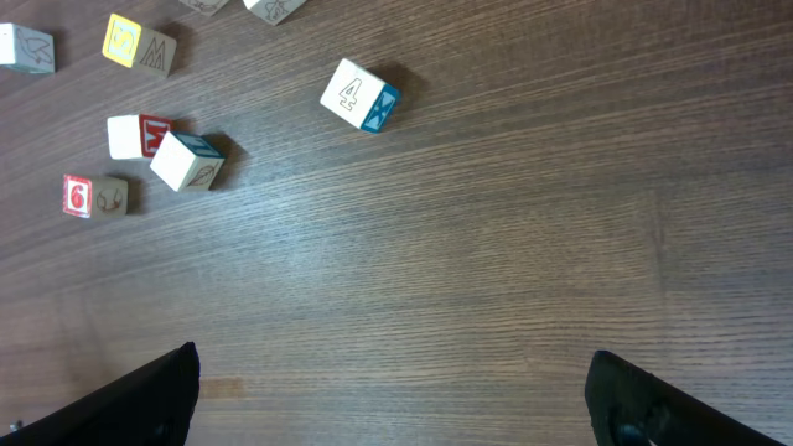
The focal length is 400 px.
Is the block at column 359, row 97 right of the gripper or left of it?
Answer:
I'd say left.
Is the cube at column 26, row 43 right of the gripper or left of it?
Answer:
I'd say left.
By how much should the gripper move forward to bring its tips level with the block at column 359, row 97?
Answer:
Approx. 16.5cm.
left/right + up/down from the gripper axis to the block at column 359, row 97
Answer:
Move 2.0cm to the left and 4.1cm up.
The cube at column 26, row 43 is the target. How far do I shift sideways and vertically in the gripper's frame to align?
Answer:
Move the gripper 29.2cm to the left and 6.8cm up.
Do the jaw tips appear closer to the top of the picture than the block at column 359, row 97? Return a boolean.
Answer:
False.
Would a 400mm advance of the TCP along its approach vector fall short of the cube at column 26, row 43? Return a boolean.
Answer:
false
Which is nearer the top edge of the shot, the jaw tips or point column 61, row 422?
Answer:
The jaw tips are closer to the top edge than point column 61, row 422.
